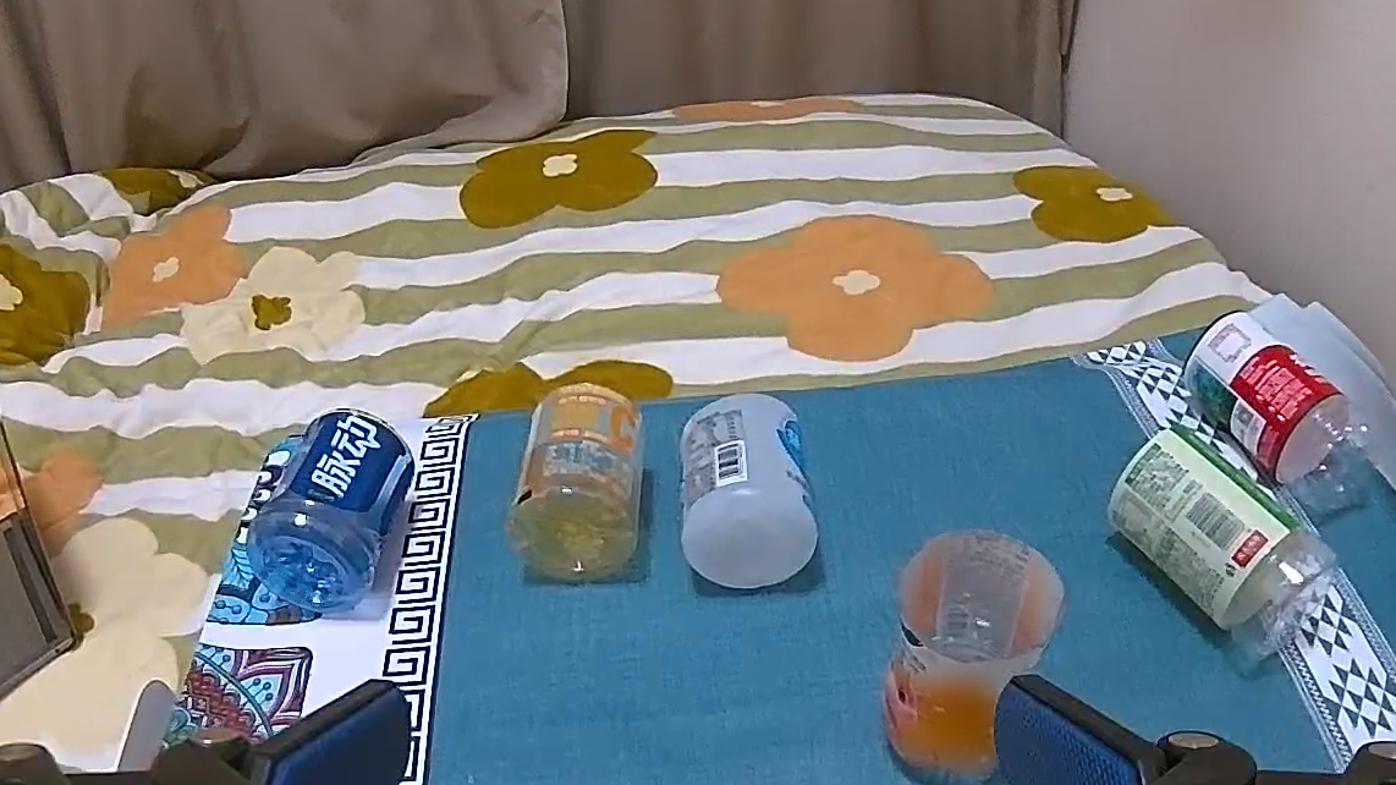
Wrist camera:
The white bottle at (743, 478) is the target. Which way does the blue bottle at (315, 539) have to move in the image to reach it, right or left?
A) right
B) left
A)
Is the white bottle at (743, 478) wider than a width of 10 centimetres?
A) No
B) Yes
A)
